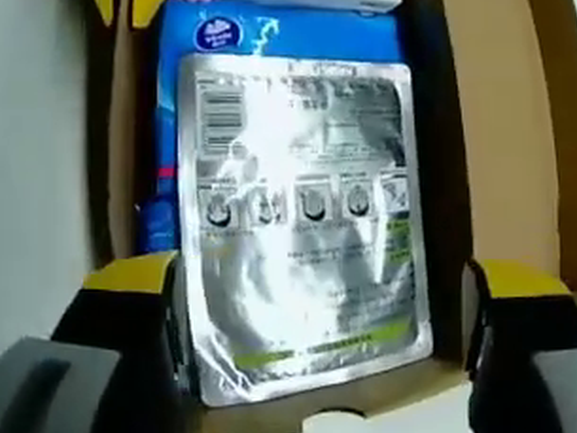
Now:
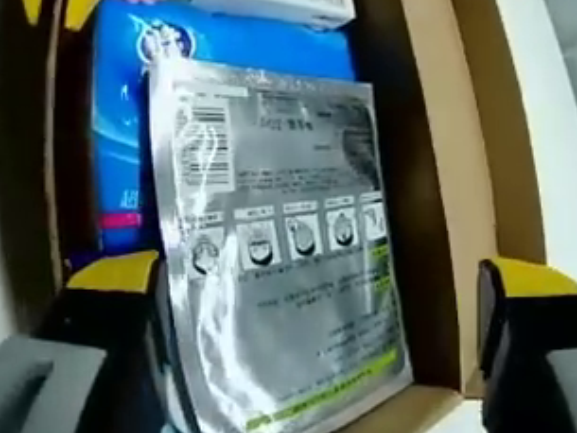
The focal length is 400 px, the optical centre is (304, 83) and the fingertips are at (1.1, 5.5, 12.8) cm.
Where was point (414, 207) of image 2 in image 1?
[439, 184]
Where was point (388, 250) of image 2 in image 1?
[413, 223]
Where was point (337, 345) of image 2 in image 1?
[336, 306]
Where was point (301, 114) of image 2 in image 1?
[319, 95]
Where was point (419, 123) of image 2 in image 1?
[451, 103]
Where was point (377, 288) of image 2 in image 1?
[391, 259]
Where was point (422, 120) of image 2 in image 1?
[454, 99]
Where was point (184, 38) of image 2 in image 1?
[233, 29]
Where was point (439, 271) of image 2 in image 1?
[455, 250]
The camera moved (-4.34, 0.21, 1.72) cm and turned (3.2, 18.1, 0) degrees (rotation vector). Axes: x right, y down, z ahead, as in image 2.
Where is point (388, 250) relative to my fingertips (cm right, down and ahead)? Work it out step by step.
In image 1: (413, 223)
Lens distortion: noticeable, but triangulation still works here
Without the rotation = (413, 223) rotated by (-3.2, -18.1, 0) degrees = (285, 243)
Parallax in x = 285 − 388 = -103 px
Pixels from centre = 285 − 304 = -19 px
Depth = (focal length × move right − pixels from centre × move ahead) ÷ parallax = (400 × (-4.34) − (-19) × 1.72) ÷ (-103) = (-1736 − (-32.68)) ÷ (-103) = -1703.32 ÷ (-103) = 16.5 cm
Right of the camera ≈ 3.8 cm
Down from the camera ≈ 7.5 cm
Offset = (right, down, depth) − fingertips = (3.8, 7.5, 16.5) − (1.1, 5.5, 12.8) = (2.7, 2.0, 3.7) cm
Between the fingers? no
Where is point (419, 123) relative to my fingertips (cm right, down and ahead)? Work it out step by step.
In image 1: (451, 103)
Lens distortion: small
Without the rotation = (451, 103) rotated by (-3.2, -18.1, 0) degrees = (319, 124)
Parallax in x = 319 − 419 = -100 px
Pixels from centre = 319 − 304 = 15 px
Depth = (focal length × move right − pixels from centre × move ahead) ÷ parallax = (400 × (-4.34) − 15 × 1.72) ÷ (-100) = (-1736 − 25.8) ÷ (-100) = -1761.8 ÷ (-100) = 17.6 cm
Right of the camera ≈ 5.2 cm
Down from the camera ≈ 1.9 cm
Offset = (right, down, depth) − fingertips = (5.2, 1.9, 17.6) − (1.1, 5.5, 12.8) = (4.1, -3.6, 4.8) cm
Between the fingers? no
